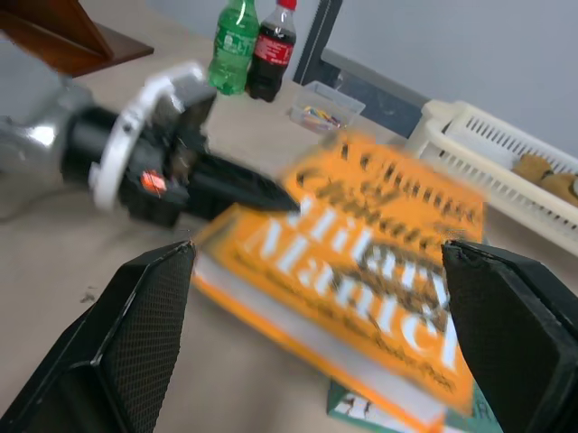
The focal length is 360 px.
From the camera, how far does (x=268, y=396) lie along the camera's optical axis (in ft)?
0.718

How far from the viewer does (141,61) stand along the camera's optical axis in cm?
53.5

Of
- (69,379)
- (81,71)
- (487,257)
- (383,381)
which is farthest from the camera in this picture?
(81,71)

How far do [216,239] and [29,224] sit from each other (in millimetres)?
156

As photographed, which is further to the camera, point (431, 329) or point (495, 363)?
point (431, 329)

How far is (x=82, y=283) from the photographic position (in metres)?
0.231

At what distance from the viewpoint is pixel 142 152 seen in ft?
0.656

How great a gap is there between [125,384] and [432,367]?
0.151 meters

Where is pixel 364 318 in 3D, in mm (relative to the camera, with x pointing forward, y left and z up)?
(181, -40, -51)

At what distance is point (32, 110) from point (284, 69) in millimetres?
434

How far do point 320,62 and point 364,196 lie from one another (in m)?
0.698

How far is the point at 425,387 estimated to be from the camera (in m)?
0.162

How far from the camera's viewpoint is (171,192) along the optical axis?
20.5cm

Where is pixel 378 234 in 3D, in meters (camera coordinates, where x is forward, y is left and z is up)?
(0.230, -0.061, -0.011)

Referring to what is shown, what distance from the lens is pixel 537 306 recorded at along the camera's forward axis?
0.065 m

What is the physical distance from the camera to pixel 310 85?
0.583m

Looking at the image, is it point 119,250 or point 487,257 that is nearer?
point 487,257

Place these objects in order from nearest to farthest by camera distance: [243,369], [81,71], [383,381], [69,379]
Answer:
[69,379], [383,381], [243,369], [81,71]

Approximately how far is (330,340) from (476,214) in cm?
17.1

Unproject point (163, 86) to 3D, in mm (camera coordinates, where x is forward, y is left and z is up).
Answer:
(206, 70, 76)

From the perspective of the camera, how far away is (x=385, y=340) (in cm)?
17.4

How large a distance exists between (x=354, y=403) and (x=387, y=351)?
7.3cm

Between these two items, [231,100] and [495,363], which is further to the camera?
[231,100]
